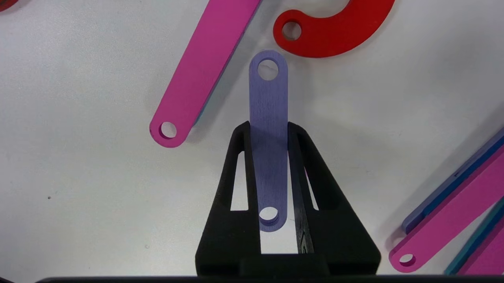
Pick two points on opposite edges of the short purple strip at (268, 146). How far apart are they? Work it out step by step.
Actual size ≈ 8.8 cm
Edges: (268, 50), (269, 232)
Size in pixels = sqrt((269 - 268)^2 + (232 - 50)^2) = 182 px
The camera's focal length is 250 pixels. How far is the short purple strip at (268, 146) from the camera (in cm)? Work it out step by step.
Distance from the camera = focal length * actual size / size in pixels = 250 * 8.8 / 182 = 12.1 cm
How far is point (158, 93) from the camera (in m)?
0.140
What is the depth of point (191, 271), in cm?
17.7
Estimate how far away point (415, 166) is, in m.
0.146
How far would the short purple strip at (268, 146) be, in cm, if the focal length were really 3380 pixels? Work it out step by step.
Distance from the camera = focal length * actual size / size in pixels = 3380 * 8.8 / 182 = 163.4 cm
